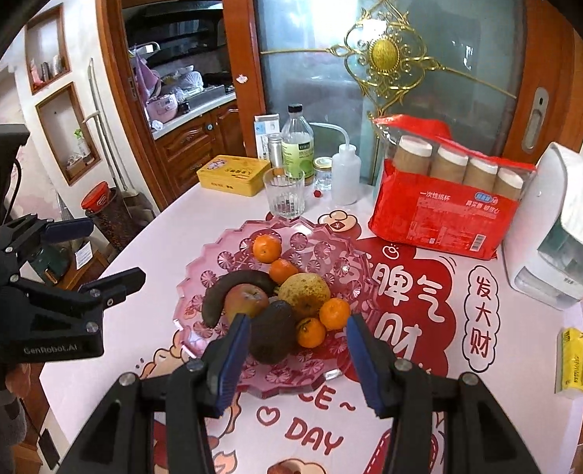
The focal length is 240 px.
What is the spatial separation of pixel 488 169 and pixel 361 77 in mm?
327

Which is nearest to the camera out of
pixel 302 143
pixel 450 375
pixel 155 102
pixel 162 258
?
pixel 450 375

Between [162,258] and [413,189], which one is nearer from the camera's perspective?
[413,189]

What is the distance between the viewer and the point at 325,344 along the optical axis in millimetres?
283

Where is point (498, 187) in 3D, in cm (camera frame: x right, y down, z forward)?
(35.0, -9.4, 28.6)

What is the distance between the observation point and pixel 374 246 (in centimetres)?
43.0

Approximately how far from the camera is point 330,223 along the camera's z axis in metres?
0.48

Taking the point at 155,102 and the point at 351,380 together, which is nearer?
the point at 351,380

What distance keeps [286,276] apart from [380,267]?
169 millimetres

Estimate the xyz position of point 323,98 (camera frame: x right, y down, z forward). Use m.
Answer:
(0.075, -0.340, 0.511)

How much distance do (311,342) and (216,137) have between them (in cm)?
160.7

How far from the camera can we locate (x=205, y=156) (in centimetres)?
150.5

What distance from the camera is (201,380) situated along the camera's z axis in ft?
0.22

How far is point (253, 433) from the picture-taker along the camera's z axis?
225 mm

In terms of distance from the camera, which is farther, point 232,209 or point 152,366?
point 232,209

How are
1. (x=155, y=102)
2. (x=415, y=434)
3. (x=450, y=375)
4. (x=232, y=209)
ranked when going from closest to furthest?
(x=415, y=434), (x=450, y=375), (x=232, y=209), (x=155, y=102)

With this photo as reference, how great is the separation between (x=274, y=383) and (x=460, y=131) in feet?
1.88

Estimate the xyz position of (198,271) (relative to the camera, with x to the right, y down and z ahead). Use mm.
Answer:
(-142, 51, 345)

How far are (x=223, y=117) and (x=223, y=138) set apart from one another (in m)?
0.17

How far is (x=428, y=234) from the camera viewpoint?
0.38 meters

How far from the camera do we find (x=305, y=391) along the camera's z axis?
0.21m

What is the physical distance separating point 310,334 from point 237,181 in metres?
0.40

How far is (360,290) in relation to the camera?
1.015ft
